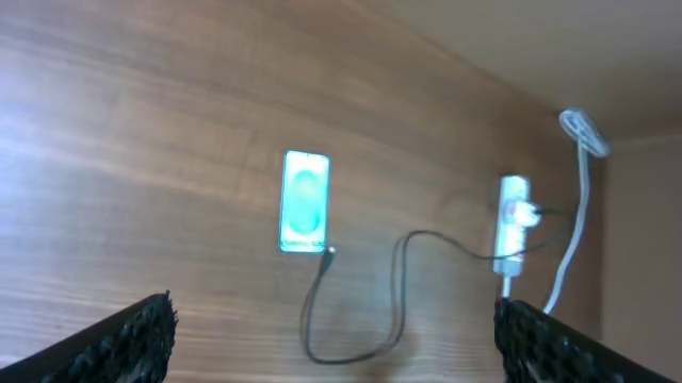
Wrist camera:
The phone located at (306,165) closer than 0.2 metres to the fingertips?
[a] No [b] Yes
a
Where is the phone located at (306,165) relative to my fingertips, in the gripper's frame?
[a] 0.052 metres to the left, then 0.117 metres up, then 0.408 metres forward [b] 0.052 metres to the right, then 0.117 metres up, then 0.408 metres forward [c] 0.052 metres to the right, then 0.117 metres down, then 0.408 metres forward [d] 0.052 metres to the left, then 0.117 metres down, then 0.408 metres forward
d
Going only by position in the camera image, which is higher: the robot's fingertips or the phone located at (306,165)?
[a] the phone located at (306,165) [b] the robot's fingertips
a
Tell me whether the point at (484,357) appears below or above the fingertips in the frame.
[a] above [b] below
b
